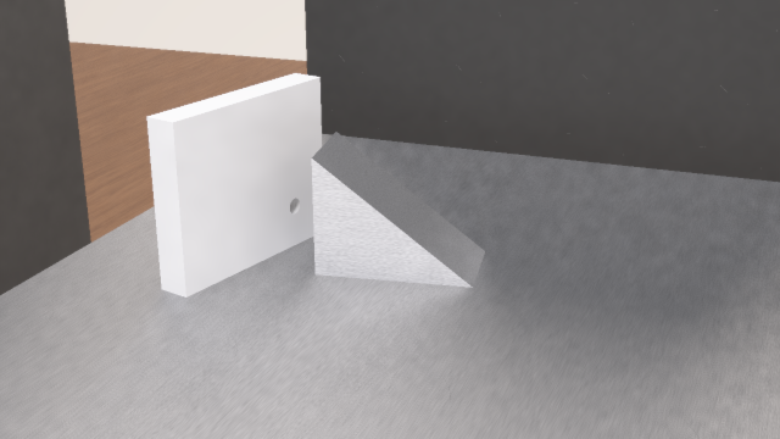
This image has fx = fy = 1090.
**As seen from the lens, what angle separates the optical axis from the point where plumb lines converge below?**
69 degrees

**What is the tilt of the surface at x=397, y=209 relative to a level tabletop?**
38 degrees

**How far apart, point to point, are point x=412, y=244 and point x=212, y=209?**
18 centimeters

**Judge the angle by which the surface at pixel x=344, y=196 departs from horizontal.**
90 degrees

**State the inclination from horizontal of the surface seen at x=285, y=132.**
90 degrees

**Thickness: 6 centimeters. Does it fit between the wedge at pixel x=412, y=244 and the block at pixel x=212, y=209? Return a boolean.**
False

